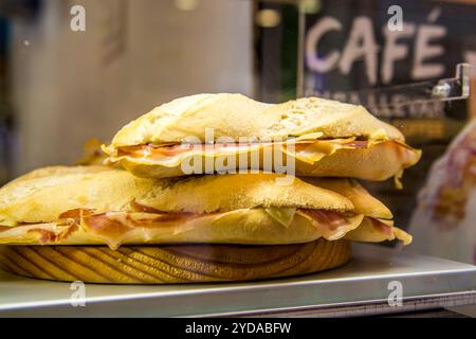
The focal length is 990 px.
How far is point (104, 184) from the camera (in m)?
0.667
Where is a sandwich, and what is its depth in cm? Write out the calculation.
Pixel: (261, 135)
Edges: (103, 147), (420, 154)
Apparent size = √((420 − 103)² + (154 − 147)²) = 317 px
True size ≈ 21.0 cm
Depth = focal length × true size ÷ apparent size = 990 × 21.0 ÷ 317 = 65.6 cm
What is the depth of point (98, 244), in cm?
65.3
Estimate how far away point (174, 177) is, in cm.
65.7
